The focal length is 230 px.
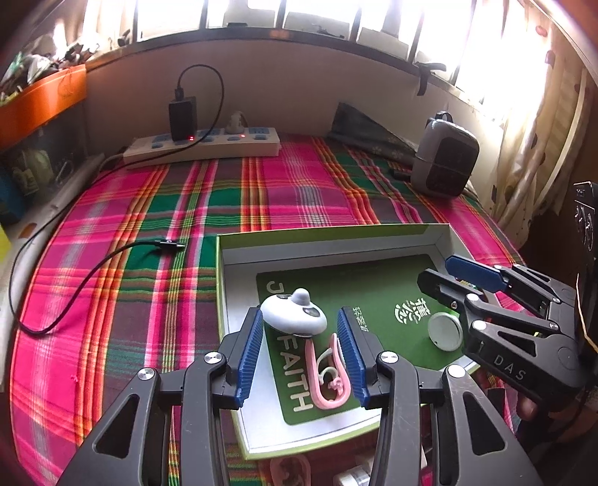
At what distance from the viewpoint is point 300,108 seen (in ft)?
1.253

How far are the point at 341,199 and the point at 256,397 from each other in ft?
0.772

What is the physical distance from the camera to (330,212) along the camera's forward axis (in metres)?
0.260

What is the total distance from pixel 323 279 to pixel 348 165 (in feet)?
0.801

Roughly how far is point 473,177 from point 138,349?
79.7 centimetres

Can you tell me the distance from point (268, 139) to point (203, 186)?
13.2cm

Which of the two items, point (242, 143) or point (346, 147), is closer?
point (242, 143)

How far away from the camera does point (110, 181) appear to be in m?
0.254

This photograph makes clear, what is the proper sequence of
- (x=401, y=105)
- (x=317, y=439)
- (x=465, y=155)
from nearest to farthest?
(x=317, y=439), (x=465, y=155), (x=401, y=105)

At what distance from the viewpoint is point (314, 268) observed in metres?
0.200

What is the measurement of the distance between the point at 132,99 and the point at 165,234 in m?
0.339

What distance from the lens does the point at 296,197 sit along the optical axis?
265 millimetres

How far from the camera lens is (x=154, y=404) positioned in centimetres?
5.3

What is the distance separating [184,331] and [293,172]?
0.827ft

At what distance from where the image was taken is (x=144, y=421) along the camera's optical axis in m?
0.042

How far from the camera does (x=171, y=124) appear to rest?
27.3 centimetres

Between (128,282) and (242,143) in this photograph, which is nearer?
(128,282)

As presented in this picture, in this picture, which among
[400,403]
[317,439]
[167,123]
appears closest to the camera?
[400,403]

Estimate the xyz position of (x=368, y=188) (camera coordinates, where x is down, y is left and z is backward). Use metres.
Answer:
(-0.096, -0.102, -0.316)

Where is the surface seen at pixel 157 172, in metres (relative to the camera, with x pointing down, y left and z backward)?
(-0.120, 0.206, -0.277)

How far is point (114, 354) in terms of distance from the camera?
11.9 centimetres

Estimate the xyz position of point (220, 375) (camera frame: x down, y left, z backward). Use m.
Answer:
(0.045, 0.029, -0.074)

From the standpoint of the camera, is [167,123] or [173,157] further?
[167,123]
